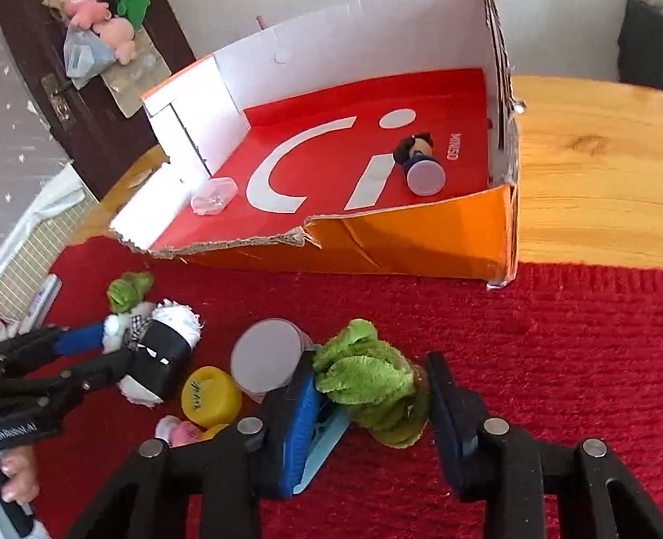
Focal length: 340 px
Out of pixel (x=643, y=275) and pixel (x=186, y=126), which is closer in?
pixel (x=643, y=275)
Out of pixel (x=192, y=412) and pixel (x=298, y=526), which is closer in?
pixel (x=298, y=526)
Out of pixel (x=445, y=259) and pixel (x=440, y=510), which is closer in?
pixel (x=440, y=510)
How far is pixel (x=192, y=412) to pixel (x=643, y=275)? In cm, please. Just the number.
21.9
What is the depth value of pixel (x=408, y=368)? In cm, please. Just the number.
10.0
